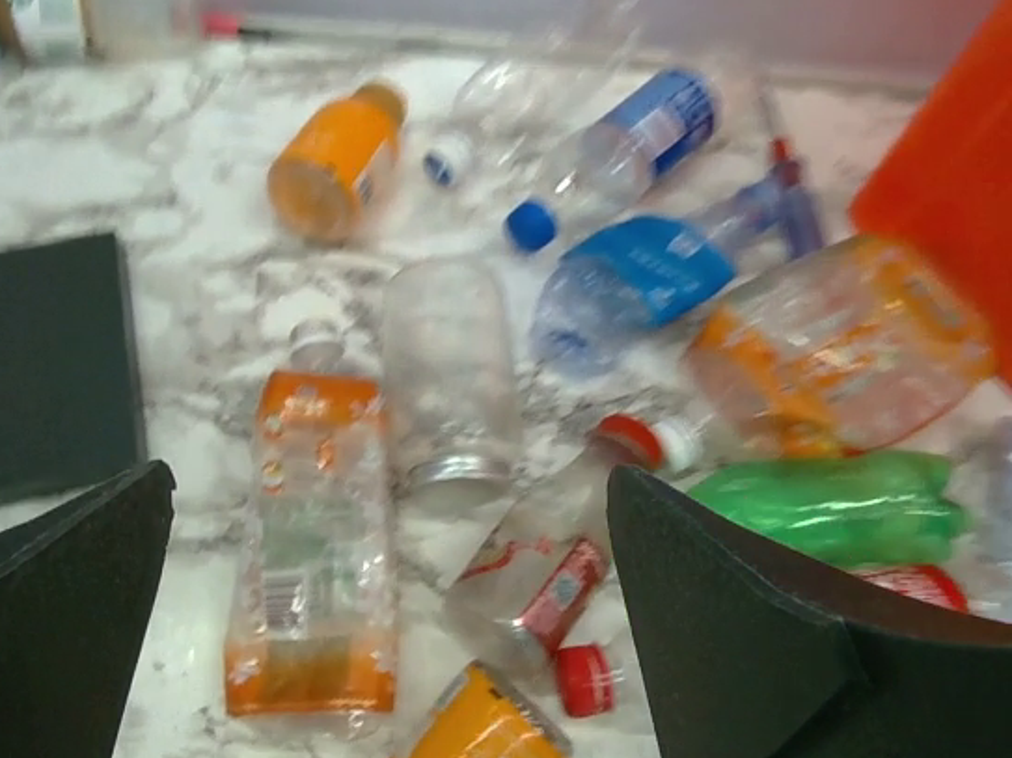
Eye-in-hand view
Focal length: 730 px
**How long is the orange-labelled flat bottle at its longest point? Measure in centimeters. Roughly is fine.**
Around 20 cm long.

**How wide is the orange-labelled flat bottle where the fingers would close on it? Measure in centimeters. Roughly is fine.**
My estimate is 7 cm.

**Camera distance of the orange-labelled flat bottle? Measure in centimeters. Roughly is fine.**
Close to 36 cm.

